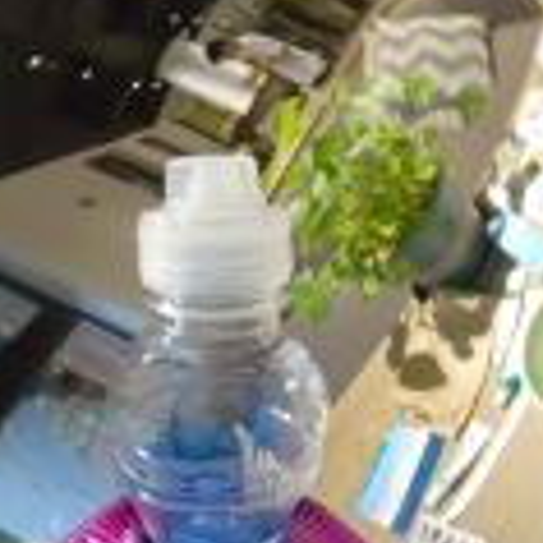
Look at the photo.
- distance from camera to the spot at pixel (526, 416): 280 mm.
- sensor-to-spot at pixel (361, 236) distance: 389 mm.
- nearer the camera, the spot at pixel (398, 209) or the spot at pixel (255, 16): The spot at pixel (398, 209).
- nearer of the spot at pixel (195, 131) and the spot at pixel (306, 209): The spot at pixel (306, 209).
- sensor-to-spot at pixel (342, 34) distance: 5368 mm.
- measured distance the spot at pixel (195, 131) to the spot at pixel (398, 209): 6368 mm.
